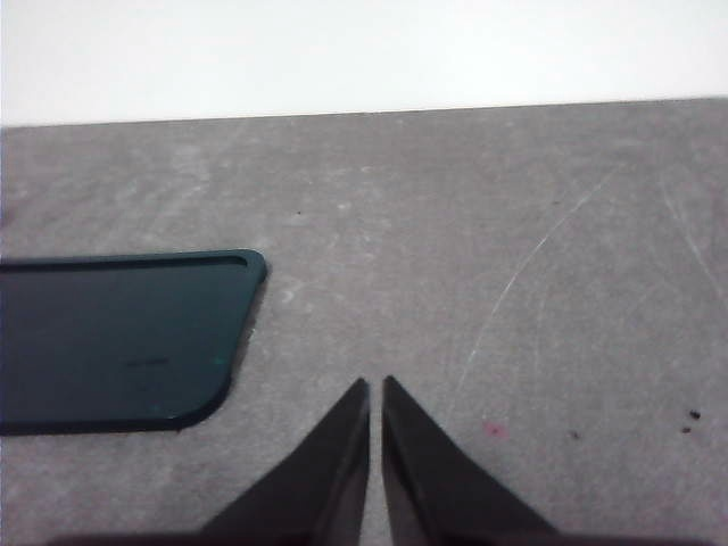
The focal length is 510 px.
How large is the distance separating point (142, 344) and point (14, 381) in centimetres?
7.0

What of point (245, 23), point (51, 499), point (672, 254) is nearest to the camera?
point (51, 499)

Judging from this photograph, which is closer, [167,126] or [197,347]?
[197,347]

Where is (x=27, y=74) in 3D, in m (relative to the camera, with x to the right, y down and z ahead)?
(-0.454, -0.259, 0.674)

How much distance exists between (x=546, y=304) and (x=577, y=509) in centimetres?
14.3

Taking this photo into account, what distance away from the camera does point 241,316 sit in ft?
1.075

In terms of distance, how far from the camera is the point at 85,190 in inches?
20.46

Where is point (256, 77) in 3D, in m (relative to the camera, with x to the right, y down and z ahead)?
(-0.151, -0.252, 0.668)

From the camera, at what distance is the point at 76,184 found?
0.535 meters

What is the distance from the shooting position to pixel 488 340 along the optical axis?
307 mm

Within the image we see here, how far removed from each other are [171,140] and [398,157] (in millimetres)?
290

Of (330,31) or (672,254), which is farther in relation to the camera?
(330,31)

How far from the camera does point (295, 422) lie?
26.3cm

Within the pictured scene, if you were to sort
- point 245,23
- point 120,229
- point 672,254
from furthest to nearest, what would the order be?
1. point 245,23
2. point 120,229
3. point 672,254

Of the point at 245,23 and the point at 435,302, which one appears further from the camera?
the point at 245,23

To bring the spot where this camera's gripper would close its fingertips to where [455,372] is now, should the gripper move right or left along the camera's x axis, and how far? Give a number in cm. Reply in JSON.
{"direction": "right", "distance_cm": 4.5}

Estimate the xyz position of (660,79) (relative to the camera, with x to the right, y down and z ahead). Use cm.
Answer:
(35.5, -23.8, 63.6)

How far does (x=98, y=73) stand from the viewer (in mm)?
671

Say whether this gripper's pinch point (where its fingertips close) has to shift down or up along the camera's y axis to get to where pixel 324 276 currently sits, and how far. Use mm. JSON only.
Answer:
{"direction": "up", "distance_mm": 26}

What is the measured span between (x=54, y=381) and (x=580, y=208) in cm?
40.5

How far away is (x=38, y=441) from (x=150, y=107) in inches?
21.46

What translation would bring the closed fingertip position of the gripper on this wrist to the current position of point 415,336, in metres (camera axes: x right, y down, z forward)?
(0.025, 0.010, 0.191)

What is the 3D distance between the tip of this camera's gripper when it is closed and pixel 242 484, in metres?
0.144

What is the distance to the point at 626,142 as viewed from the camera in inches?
22.04

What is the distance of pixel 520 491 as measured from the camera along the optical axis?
0.225 m

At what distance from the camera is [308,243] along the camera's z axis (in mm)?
412

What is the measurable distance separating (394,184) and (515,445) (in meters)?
0.308
